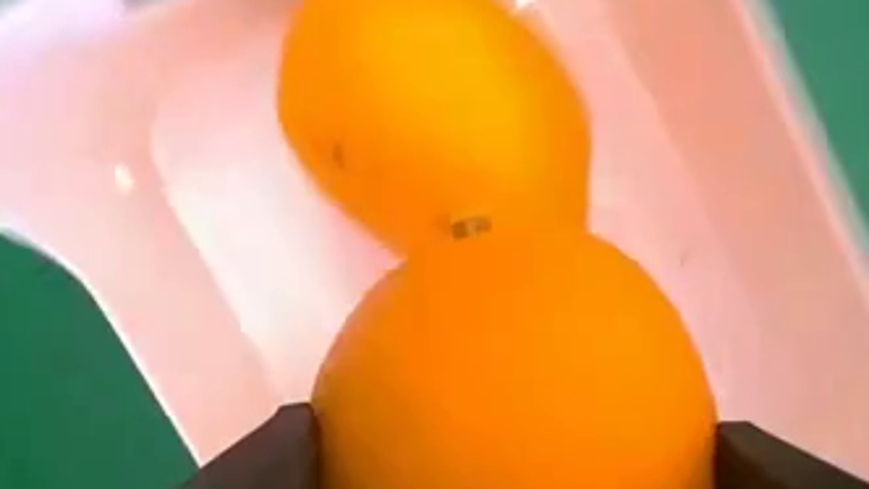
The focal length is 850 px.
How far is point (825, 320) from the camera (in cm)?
21.9
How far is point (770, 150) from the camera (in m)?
0.212
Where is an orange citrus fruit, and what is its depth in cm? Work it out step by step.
Pixel: (430, 105)
Edges: (280, 121), (570, 77)
Size in the image = √((570 − 280)² + (121 − 77)²) = 293 px
True size ≈ 5.9 cm
Depth = focal length × true size ÷ size in the image = 850 × 5.9 ÷ 293 = 17.1 cm
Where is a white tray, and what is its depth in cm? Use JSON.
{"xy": [103, 145], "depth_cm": 21.2}
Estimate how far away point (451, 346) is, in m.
0.095
